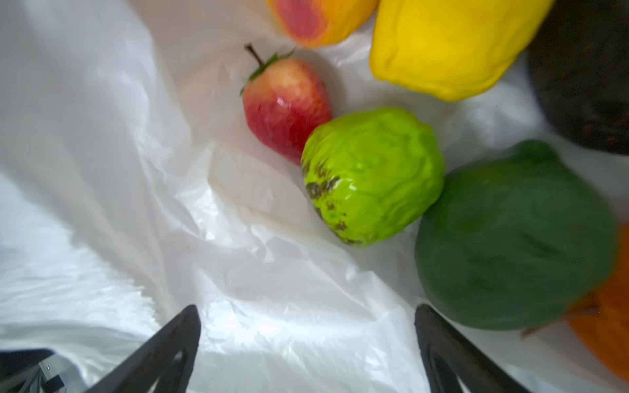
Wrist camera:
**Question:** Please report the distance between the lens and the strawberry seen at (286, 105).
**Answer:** 13.7 centimetres.

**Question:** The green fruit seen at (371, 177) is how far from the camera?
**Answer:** 10.3 centimetres.

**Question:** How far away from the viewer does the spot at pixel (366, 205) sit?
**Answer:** 10.7 centimetres.

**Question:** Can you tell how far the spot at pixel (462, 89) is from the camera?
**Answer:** 9.7 centimetres.

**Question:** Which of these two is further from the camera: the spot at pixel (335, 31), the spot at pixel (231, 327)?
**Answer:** The spot at pixel (231, 327).

